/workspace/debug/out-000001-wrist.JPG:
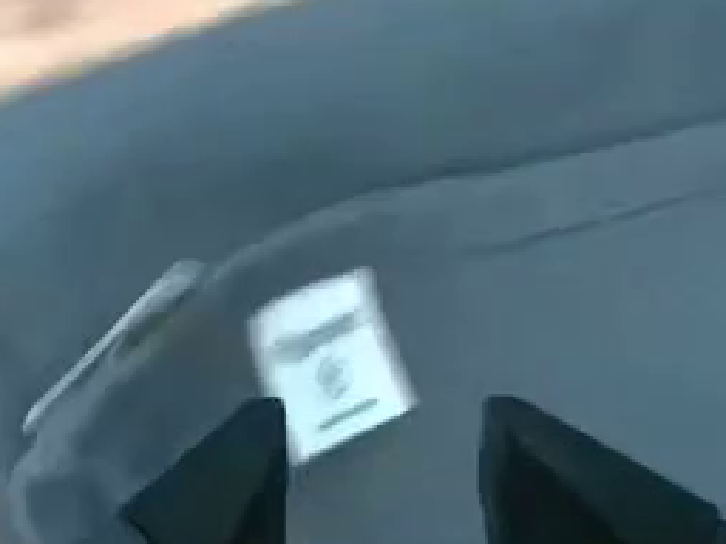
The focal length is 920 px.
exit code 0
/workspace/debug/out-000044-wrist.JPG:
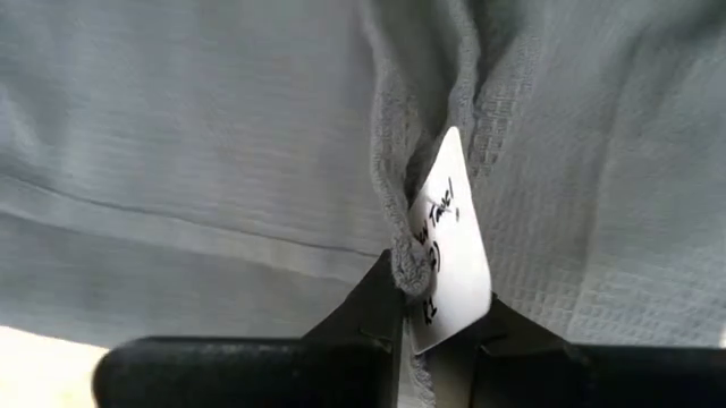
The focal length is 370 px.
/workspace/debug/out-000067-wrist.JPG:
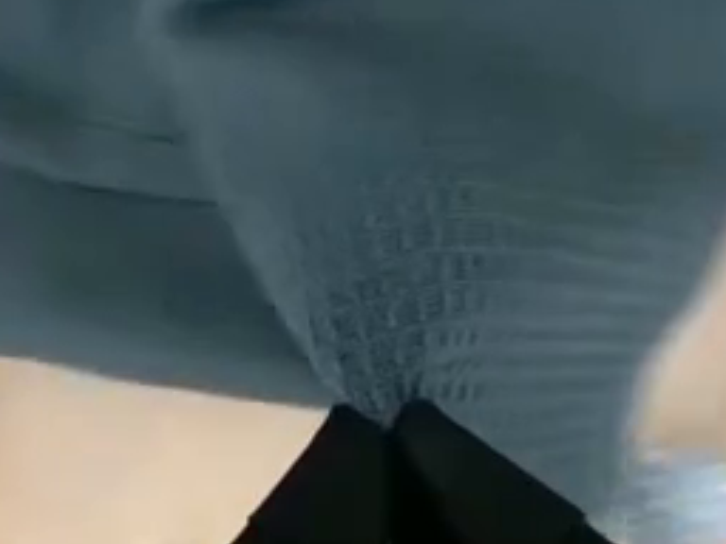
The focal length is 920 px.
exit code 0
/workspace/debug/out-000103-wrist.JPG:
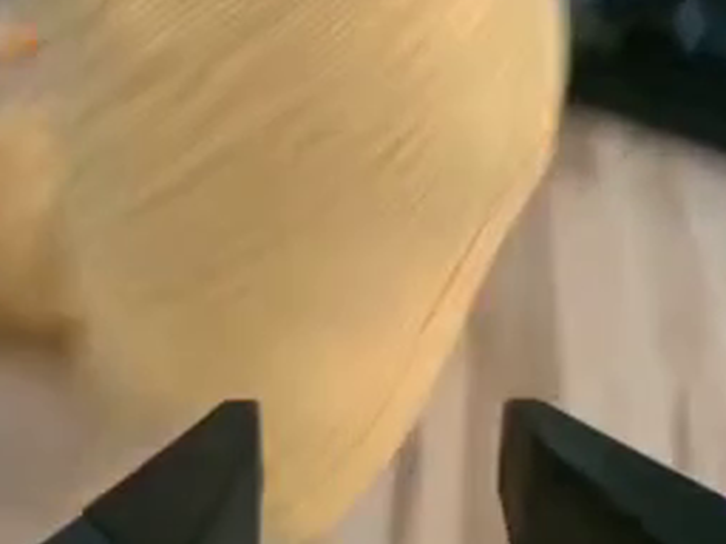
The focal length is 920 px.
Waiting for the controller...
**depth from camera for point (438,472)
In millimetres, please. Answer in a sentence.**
As far as I can tell, point (438,472) is 362 mm from the camera.

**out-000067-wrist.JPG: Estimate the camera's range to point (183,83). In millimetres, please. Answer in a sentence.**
Point (183,83) appears at a camera distance of 226 mm.

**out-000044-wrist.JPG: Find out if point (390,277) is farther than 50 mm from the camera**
yes

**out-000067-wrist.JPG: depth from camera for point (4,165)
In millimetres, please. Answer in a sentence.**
The distance between the lens and point (4,165) is 232 mm.

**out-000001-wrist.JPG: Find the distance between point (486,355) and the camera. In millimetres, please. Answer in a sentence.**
In camera coordinates, point (486,355) has a depth of 196 mm.

